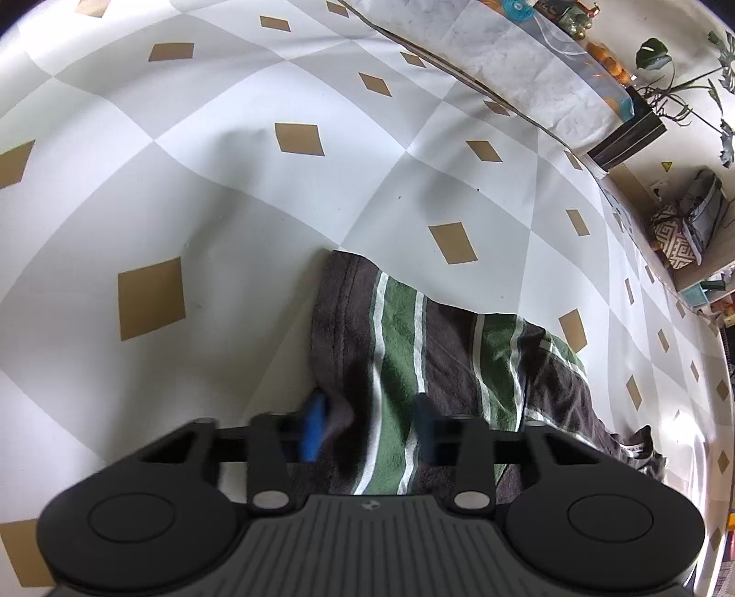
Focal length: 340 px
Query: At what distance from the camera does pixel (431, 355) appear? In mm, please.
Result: 206 millimeters.
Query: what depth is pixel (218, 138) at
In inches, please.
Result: 8.8 inches.
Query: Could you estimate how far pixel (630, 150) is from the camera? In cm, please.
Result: 101.8 centimeters.
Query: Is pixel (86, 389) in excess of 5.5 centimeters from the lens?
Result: Yep.
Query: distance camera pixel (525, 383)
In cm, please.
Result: 21.5 centimeters.
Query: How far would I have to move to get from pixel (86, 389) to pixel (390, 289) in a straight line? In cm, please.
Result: 19.3 centimeters.
